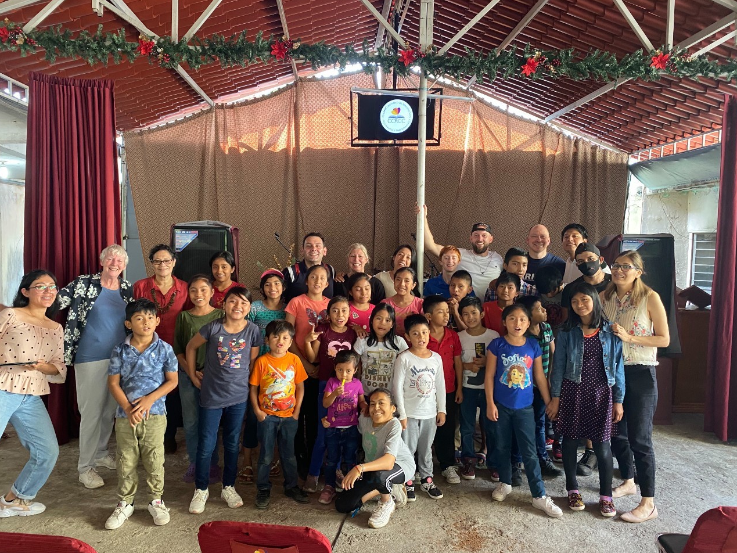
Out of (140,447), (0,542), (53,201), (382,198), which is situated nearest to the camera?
(0,542)

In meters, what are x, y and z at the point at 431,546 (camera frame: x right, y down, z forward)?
(0.31, 1.32, 2.51)

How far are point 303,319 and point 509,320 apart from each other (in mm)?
1220

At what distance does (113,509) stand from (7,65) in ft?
13.3

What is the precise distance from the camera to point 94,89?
12.7 ft

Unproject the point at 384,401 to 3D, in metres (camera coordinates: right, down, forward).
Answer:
(0.09, 0.68, 2.81)

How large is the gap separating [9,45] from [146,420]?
2.74m

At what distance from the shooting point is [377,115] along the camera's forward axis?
499 centimetres

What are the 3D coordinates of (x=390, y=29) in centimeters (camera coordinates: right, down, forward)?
(17, -186, 389)

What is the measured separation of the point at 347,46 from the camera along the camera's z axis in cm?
381

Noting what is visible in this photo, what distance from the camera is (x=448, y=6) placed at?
572cm

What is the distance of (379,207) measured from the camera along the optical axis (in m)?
6.78

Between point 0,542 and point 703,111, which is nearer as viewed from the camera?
point 0,542

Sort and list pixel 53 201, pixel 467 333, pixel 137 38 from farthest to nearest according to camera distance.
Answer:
1. pixel 137 38
2. pixel 53 201
3. pixel 467 333

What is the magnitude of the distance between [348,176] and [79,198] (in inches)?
140

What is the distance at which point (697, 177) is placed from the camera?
592cm

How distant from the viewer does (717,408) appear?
412cm

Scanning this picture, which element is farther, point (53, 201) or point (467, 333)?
point (53, 201)

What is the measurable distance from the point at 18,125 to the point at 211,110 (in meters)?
2.19

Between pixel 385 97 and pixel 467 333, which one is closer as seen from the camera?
pixel 467 333

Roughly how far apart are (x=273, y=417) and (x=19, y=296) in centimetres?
155

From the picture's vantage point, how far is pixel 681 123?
5654 mm

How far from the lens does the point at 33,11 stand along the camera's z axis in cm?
407
